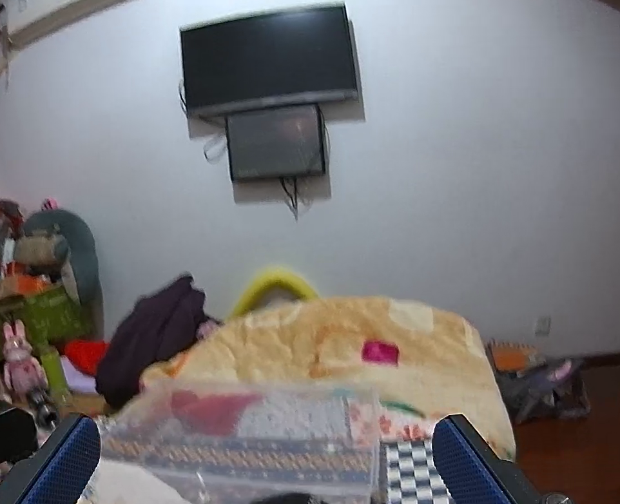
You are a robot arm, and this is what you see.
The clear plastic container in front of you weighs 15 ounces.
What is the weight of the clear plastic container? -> 15 ounces.
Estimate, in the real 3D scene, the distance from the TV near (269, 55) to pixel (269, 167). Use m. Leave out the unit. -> 0.50
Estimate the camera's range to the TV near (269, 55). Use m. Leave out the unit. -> 1.56
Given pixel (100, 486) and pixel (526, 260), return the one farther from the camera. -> pixel (526, 260)
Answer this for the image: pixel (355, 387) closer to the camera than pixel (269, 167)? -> yes
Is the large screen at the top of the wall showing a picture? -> No, the large screen is dark.
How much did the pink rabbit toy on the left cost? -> I can't tell what the rabbit toy cost from what I see.
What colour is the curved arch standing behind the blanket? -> Bright yellow.
